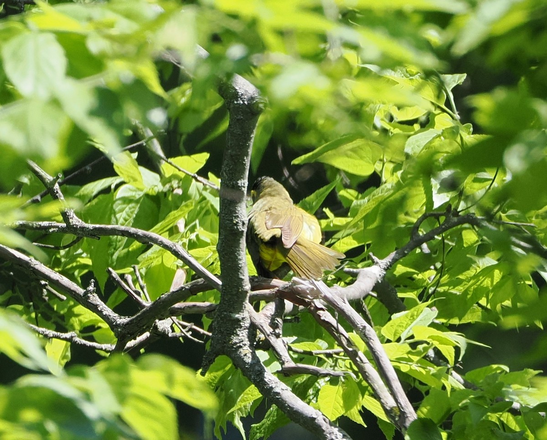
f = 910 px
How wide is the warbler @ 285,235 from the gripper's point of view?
71 mm
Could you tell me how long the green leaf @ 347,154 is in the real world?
66 mm
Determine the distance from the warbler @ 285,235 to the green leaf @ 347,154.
176 mm
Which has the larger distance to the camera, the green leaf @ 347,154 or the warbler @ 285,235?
The warbler
